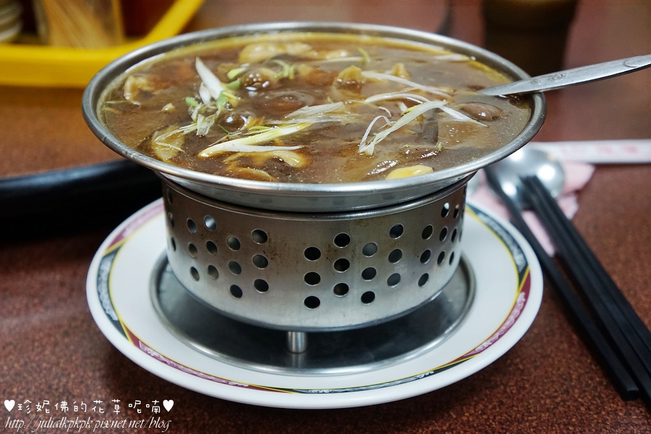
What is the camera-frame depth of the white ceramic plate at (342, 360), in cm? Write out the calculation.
Edges: (86, 300), (541, 303)
Actual size across the line of sight: about 24.9 cm
Size in pixels = sqrt((541 - 86)^2 + (303 - 300)^2) = 455 px
Focal length: about 980 px
Distance = focal length * actual size / size in pixels = 980 * 24.9 / 455 = 53.6 cm
